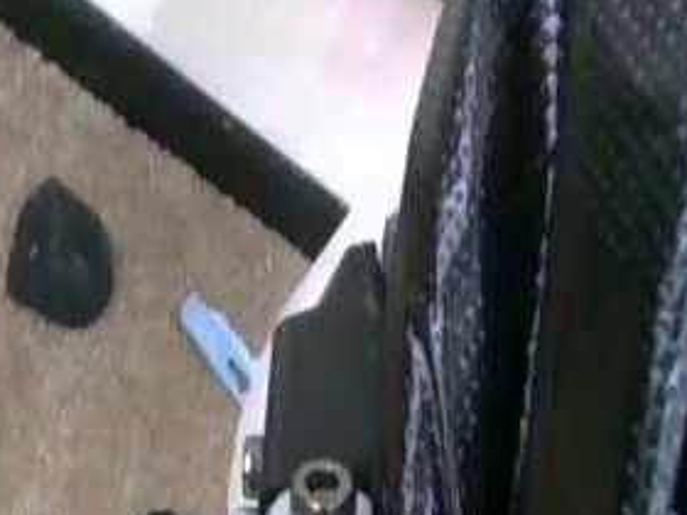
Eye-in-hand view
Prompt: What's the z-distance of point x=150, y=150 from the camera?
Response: It's about 49.6 centimeters away.

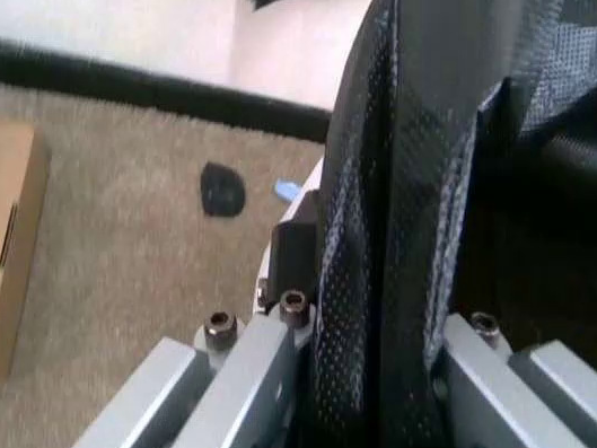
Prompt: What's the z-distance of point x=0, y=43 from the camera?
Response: It's about 38.2 centimeters away.

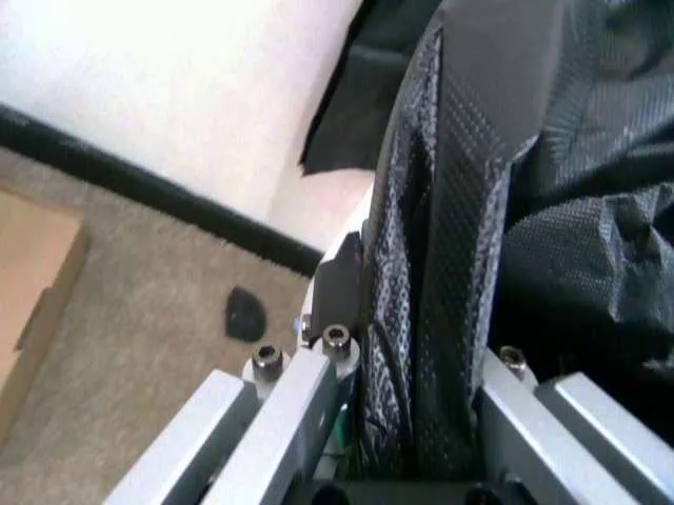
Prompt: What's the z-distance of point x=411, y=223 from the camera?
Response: It's about 8.2 centimeters away.

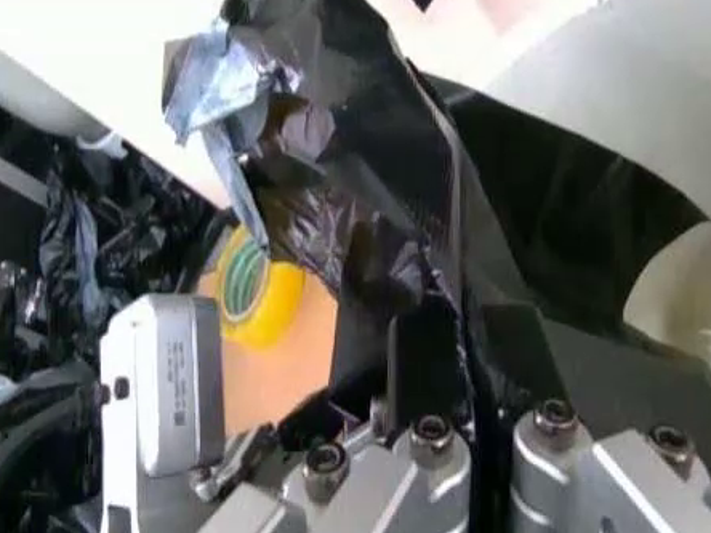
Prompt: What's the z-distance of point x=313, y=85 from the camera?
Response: It's about 14.3 centimeters away.

